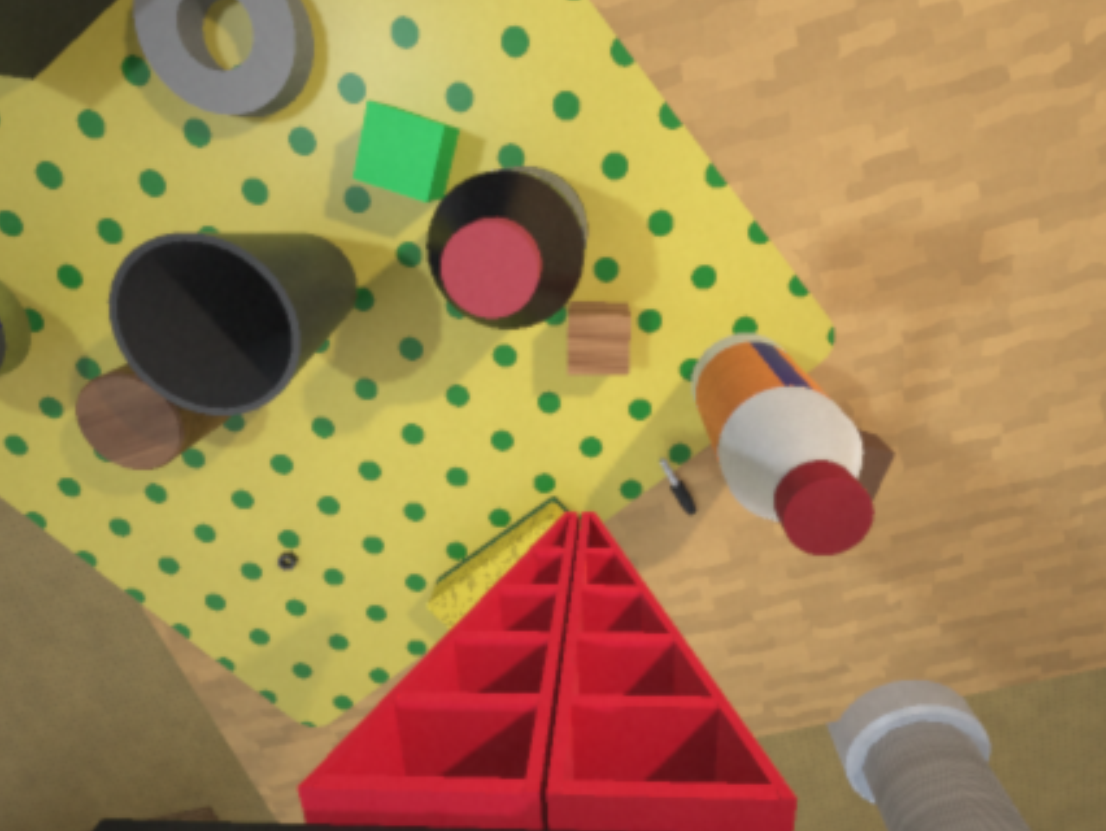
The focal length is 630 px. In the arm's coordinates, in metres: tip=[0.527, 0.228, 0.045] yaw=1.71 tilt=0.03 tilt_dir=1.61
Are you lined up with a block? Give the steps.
Block: pixel (598, 338)
Spot straight below the gripper: (587, 362)
Gap right in the image ≈ 0.006 m
Gap up in the image ≈ 0.011 m
Image right, in the arm's axes = (cos(yaw), sin(yaw)) = (cos(1.71), sin(1.71)) = (-0.139, 0.990)
Image up, in the arm's axes = (-sin(yaw), cos(yaw)) = (-0.990, -0.139)
Move = gap right × image right + gap up × image up = 0.006 × (-0.139, 0.990) + 0.011 × (-0.990, -0.139) = (-0.012, 0.004) m
Target = tip + move = (0.527, 0.228) + (-0.012, 0.004) = (0.515, 0.232) m
Length of the move = √((-0.012)² + 0.004²) = 0.013 m
Lined up (within 0.02 m)? 0.013 < 0.02, so yes
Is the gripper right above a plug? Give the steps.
Plug: pixel (678, 489)
Spot straight below the gripper: (587, 362)
Gap right in the image ≈ 0.048 m
Gap up in the image ≈ -0.081 m
Image right, in the arm's axes = (cos(yaw), sin(yaw)) = (cos(1.71), sin(1.71)) = (-0.139, 0.990)
Image up, in the arm's axes = (-sin(yaw), cos(yaw)) = (-0.990, -0.139)
Move = gap right × image right + gap up × image up = 0.048 × (-0.139, 0.990) + (-0.081) × (-0.990, -0.139) = (0.074, 0.059) m
Target = tip + move = (0.527, 0.228) + (0.074, 0.059) = (0.601, 0.287) m
Length of the move = √(0.074² + 0.059²) = 0.095 m
Lined up (within 0.02 m)? 0.095 ≥ 0.02, so no
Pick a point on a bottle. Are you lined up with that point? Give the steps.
Bottle: pixel (502, 253)
Spot straight below the gripper: (587, 362)
Gap right in the image ≈ -0.023 m
Gap up in the image ≈ 0.066 m
Image right, in the arm's axes = (cos(yaw), sin(yaw)) = (cos(1.71), sin(1.71)) = (-0.139, 0.990)
Image up, in the arm's axes = (-sin(yaw), cos(yaw)) = (-0.990, -0.139)
Move = gap right × image right + gap up × image up = -0.023 × (-0.139, 0.990) + 0.066 × (-0.990, -0.139) = (-0.062, -0.032) m
Target = tip + move = (0.527, 0.228) + (-0.062, -0.032) = (0.465, 0.196) m
Length of the move = √((-0.062)² + (-0.032)²) = 0.070 m
Lined up (within 0.02 m)? 0.070 ≥ 0.02, so no
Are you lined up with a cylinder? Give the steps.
Cylinder: pixel (138, 421)
Spot straight below the gripper: (587, 362)
Gap right in the image ≈ -0.208 m
Gap up in the image ≈ -0.019 m
Image right, in the arm's axes = (cos(yaw), sin(yaw)) = (cos(1.71), sin(1.71)) = (-0.139, 0.990)
Image up, in the arm's axes = (-sin(yaw), cos(yaw)) = (-0.990, -0.139)
Move = gap right × image right + gap up × image up = -0.208 × (-0.139, 0.990) + (-0.019) × (-0.990, -0.139) = (0.048, -0.203) m
Target = tip + move = (0.527, 0.228) + (0.048, -0.203) = (0.575, 0.025) m
Length of the move = √(0.048² + (-0.203)²) = 0.209 m
Lined up (within 0.02 m)? 0.209 ≥ 0.02, so no
